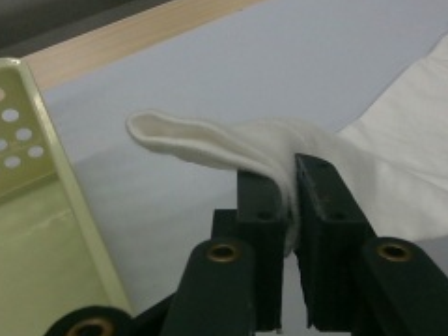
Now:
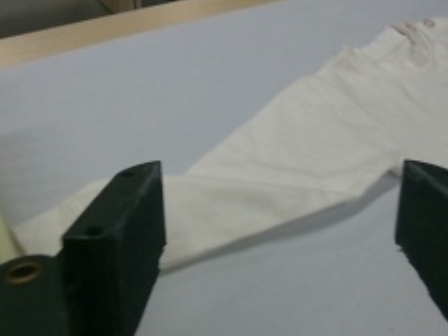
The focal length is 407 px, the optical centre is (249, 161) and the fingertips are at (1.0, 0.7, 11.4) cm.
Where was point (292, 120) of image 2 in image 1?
[411, 116]
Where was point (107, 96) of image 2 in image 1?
[197, 99]
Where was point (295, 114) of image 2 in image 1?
[414, 108]
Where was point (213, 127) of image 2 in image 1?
[320, 129]
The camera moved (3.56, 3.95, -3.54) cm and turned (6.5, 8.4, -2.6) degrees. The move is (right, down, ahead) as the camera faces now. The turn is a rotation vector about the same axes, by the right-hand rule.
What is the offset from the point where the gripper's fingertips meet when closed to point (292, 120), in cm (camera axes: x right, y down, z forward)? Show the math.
Same point in image 1: (411, 116)
Lens distortion: small
Without the rotation = (411, 116) rotated by (-6.5, -8.4, 2.6) degrees = (345, 169)
Parallax in x = 345 − 292 = 53 px
Pixels from centre = 345 − 249 = 96 px
Depth = (focal length × move right − pixels from centre × move ahead) / parallax = (407 × 3.56 − 96 × (-3.54)) / 53 = (1448.92 − (-339.84)) / 53 = 1788.76 / 53 = 33.8 cm
Right of the camera = (x − centre x) × depth / focal length = (292 − 249) × 33.8 / 407 = 3.6 cm
Down from the camera = (y − centre y) × depth / focal length = (120 − 161) × 33.8 / 407 = -3.4 cm
From the fingertips = (right, down, depth) − fingertips = (3.6, -3.4, 33.8) − (1.0, 0.7, 11.4) = (2.6, -4.1, 22.4) cm
Between the fingers? no
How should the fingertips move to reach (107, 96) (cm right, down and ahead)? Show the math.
Same point in image 1: (197, 99)
Lens distortion: small
Without the rotation = (197, 99) rotated by (-6.5, -8.4, 2.6) degrees = (138, 141)
Parallax in y = 141 − 96 = 45 px
Pixels from centre = 141 − 161 = -20 px
Depth = (focal length × move down − pixels from centre × move ahead) / parallax = (407 × 3.95 − (-20) × (-3.54)) / 45 = (1607.65 − 70.8) / 45 = 1536.85 / 45 = 34.2 cm
Right of the camera = (x − centre x) × depth / focal length = (107 − 249) × 34.2 / 407 = -11.9 cm
Down from the camera = (y − centre y) × depth / focal length = (96 − 161) × 34.2 / 407 = -5.5 cm
From the fingertips = (right, down, depth) − fingertips = (-11.9, -5.5, 34.2) − (1.0, 0.7, 11.4) = (-12.9, -6.2, 22.8) cm
Between the fingers? no
